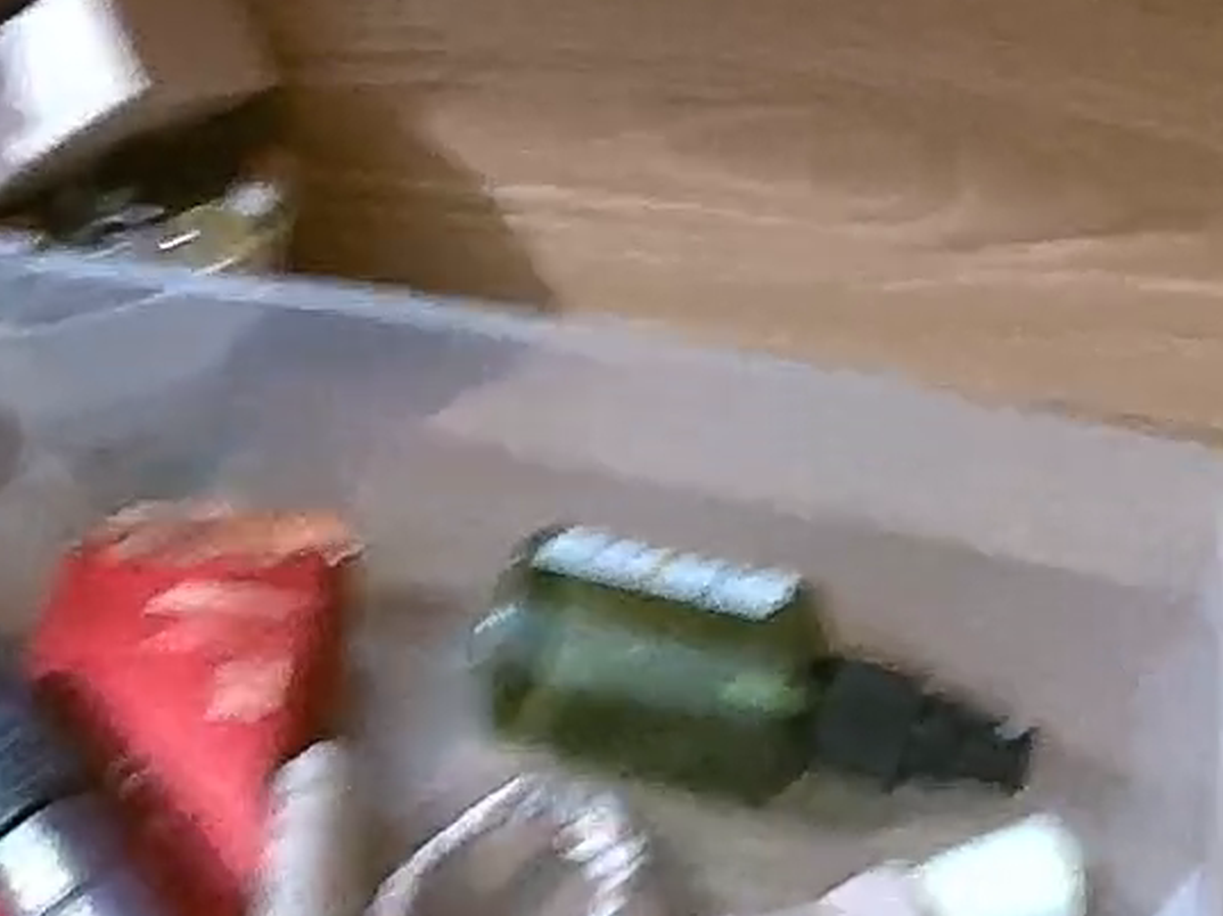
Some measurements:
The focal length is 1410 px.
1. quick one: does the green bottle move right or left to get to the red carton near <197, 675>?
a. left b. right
a.
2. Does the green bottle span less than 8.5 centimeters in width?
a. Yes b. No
a.
